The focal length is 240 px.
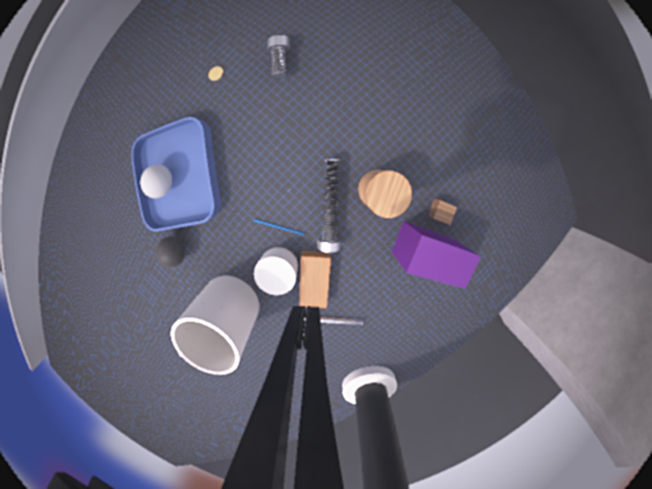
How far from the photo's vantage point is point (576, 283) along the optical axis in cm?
64.7

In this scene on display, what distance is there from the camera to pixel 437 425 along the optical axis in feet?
5.545

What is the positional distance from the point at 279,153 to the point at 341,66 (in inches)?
4.77

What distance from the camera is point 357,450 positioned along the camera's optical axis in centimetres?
179.3

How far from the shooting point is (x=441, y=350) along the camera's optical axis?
0.338 m

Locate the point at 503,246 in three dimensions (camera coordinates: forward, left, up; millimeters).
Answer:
(280, -256, -3)

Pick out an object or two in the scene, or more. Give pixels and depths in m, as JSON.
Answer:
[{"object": "cylinder", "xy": [276, 271], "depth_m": 0.254}, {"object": "hex key", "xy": [340, 321], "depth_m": 0.305}, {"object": "mug", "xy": [223, 313], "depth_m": 0.223}, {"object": "bolt", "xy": [330, 209], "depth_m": 0.247}, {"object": "block", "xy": [315, 278], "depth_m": 0.271}]

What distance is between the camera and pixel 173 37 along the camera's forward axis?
0.604ft

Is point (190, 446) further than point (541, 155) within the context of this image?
Yes

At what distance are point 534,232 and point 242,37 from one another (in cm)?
48.2

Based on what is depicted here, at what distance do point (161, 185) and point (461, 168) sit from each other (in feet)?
1.144

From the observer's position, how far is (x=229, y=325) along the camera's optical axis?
219mm

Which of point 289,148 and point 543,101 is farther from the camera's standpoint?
point 543,101

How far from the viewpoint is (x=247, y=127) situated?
23.3 cm

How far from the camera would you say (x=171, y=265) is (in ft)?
0.817

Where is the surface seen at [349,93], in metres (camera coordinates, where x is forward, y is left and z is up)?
(0.222, -0.025, 0.162)

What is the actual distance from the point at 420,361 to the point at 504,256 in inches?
8.38

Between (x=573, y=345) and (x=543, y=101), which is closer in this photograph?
(x=573, y=345)
